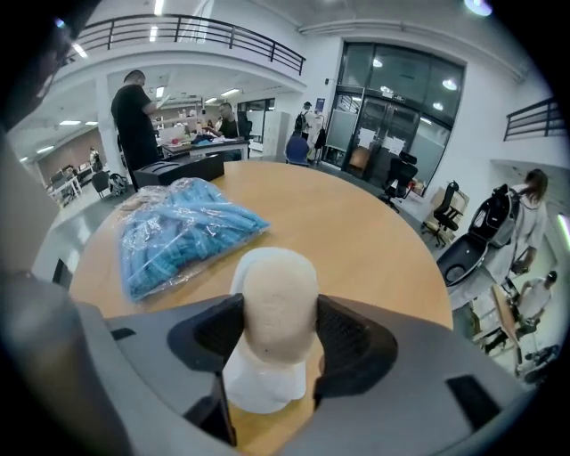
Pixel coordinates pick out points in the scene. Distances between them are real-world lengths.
pixel column 356, row 158 to pixel column 335, row 195 straight line:
393.5 centimetres
measured depth of pixel column 297, row 245:
25.2 centimetres
pixel column 245, row 294 camera depth:
9.0 centimetres
